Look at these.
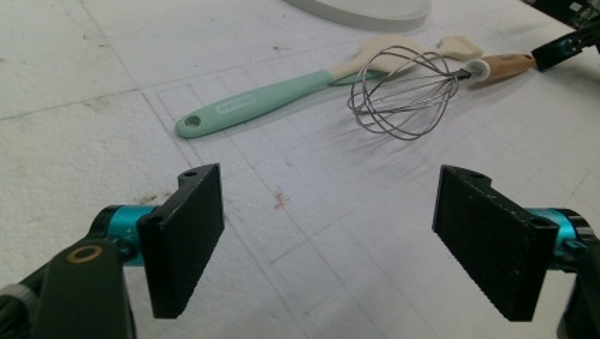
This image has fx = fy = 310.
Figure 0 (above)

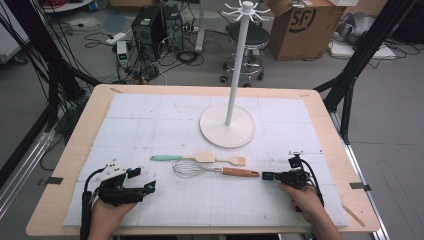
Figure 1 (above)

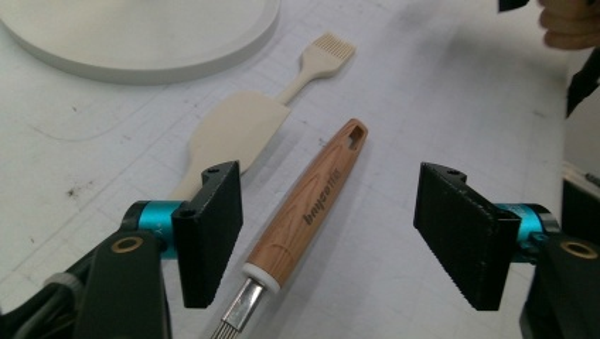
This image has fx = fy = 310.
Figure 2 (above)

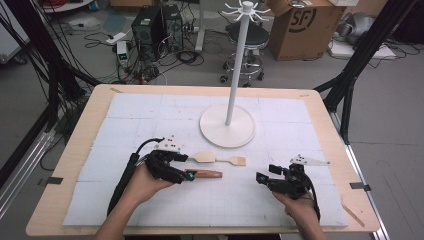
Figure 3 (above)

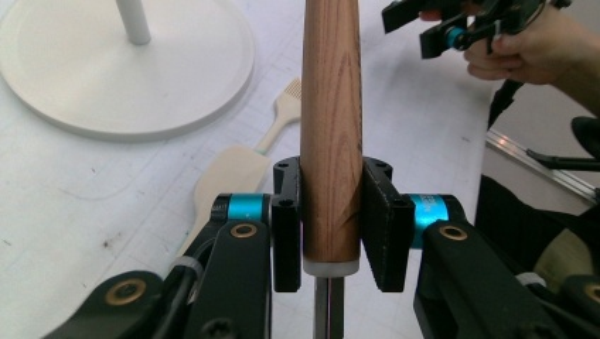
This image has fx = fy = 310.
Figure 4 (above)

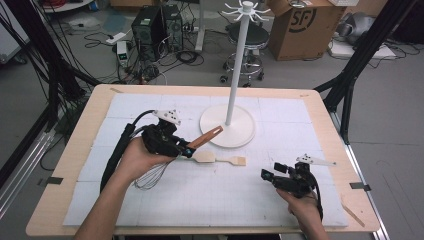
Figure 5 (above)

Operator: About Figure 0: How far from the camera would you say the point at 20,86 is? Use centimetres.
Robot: 15.4cm
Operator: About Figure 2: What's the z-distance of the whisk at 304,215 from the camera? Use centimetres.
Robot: 15.2cm
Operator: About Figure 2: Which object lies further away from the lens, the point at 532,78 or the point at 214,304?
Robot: The point at 532,78
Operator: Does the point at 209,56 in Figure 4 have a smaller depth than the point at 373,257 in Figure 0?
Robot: Nope
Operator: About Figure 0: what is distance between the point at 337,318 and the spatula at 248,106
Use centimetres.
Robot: 11.6cm
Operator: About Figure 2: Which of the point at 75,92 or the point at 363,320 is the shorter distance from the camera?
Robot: The point at 363,320
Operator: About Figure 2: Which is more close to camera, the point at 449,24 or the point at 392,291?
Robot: The point at 392,291
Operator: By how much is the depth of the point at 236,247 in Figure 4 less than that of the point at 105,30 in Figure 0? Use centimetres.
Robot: 13.6cm
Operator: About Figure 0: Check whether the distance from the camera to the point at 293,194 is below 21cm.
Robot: Yep
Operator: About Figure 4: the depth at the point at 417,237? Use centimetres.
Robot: 7.4cm
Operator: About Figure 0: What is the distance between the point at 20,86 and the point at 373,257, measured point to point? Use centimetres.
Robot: 19.3cm
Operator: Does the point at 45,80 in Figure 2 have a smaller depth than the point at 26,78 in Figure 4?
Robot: Yep
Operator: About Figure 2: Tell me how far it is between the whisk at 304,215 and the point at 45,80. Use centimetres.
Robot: 18.8cm
